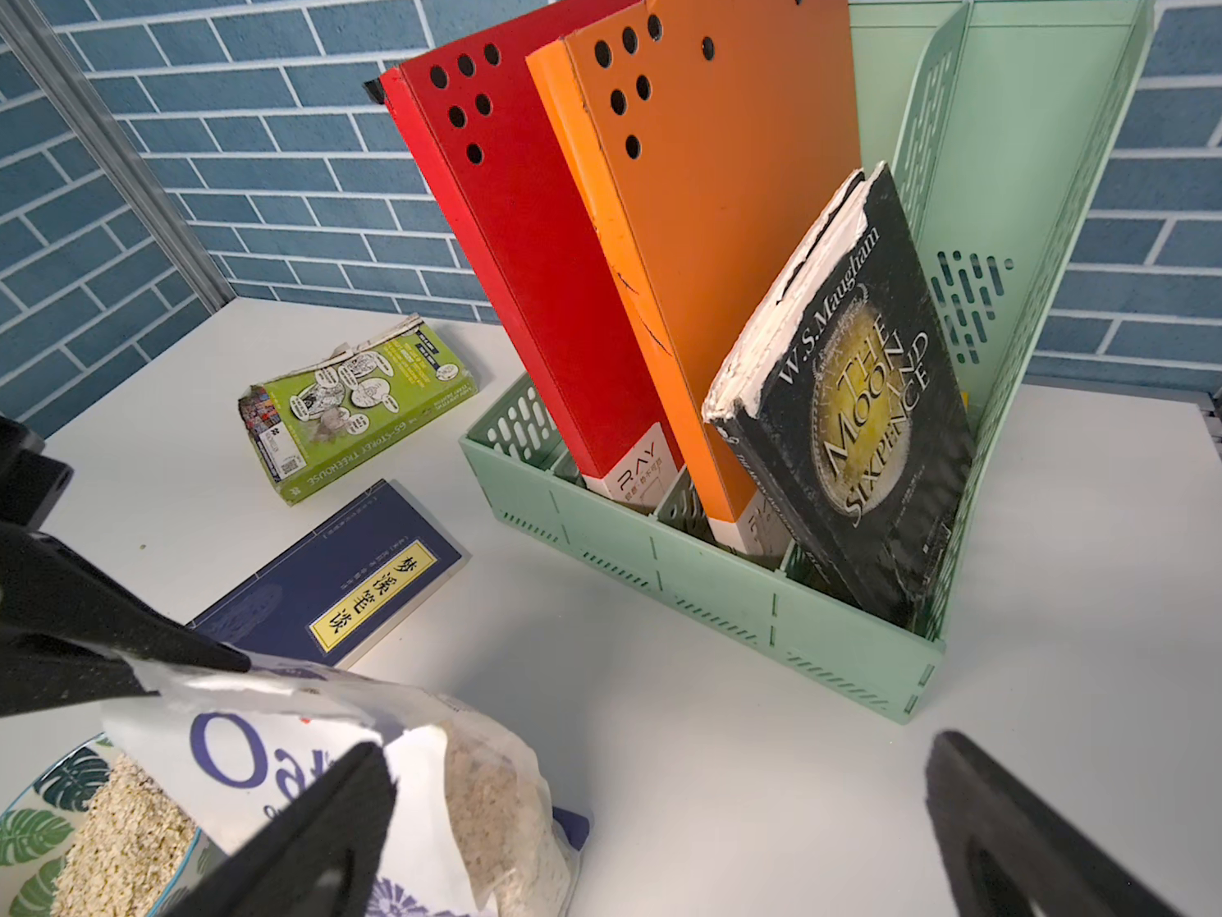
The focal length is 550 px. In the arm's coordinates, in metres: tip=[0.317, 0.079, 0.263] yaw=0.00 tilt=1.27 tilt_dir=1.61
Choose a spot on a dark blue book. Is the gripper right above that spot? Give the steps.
Dark blue book: pixel (321, 603)
Where the gripper would land: below the image
Error right in the image ≈ -0.281 m
Error up in the image ≈ 0.192 m
Image right, in the arm's axes = (cos(yaw), sin(yaw)) = (cos(0.00), sin(0.00)) = (1.000, 0.000)
Image up, in the arm's axes = (-sin(yaw), cos(yaw)) = (0.000, 1.000)
Move = error right * image right + error up * image up = -0.281 * (1.000, 0.000) + 0.192 * (0.000, 1.000) = (-0.281, 0.192) m
Goal = tip + move = (0.317, 0.079) + (-0.281, 0.192) = (0.036, 0.271) m
Distance to move = sqrt((-0.281)^2 + 0.192^2) = 0.340 m
Lined up (within 0.02 m)? 0.340 >= 0.02, so no
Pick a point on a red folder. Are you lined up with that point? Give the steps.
Red folder: pixel (464, 101)
Where the gripper would land: below the image
Error right in the image ≈ -0.081 m
Error up in the image ≈ 0.247 m
Image right, in the arm's axes = (cos(yaw), sin(yaw)) = (cos(0.00), sin(0.00)) = (1.000, 0.000)
Image up, in the arm's axes = (-sin(yaw), cos(yaw)) = (0.000, 1.000)
Move = error right * image right + error up * image up = -0.081 * (1.000, 0.000) + 0.247 * (0.000, 1.000) = (-0.081, 0.247) m
Goal = tip + move = (0.317, 0.079) + (-0.081, 0.247) = (0.236, 0.326) m
Distance to move = sqrt((-0.081)^2 + 0.247^2) = 0.260 m
Lined up (within 0.02 m)? 0.260 >= 0.02, so no
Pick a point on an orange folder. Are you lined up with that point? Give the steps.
Orange folder: pixel (698, 93)
Where the gripper would land: below the image
Error right in the image ≈ 0.025 m
Error up in the image ≈ 0.238 m
Image right, in the arm's axes = (cos(yaw), sin(yaw)) = (cos(0.00), sin(0.00)) = (1.000, 0.000)
Image up, in the arm's axes = (-sin(yaw), cos(yaw)) = (0.000, 1.000)
Move = error right * image right + error up * image up = 0.025 * (1.000, 0.000) + 0.238 * (0.000, 1.000) = (0.025, 0.238) m
Goal = tip + move = (0.317, 0.079) + (0.025, 0.238) = (0.342, 0.317) m
Distance to move = sqrt(0.025^2 + 0.238^2) = 0.239 m
Lined up (within 0.02 m)? 0.239 >= 0.02, so no
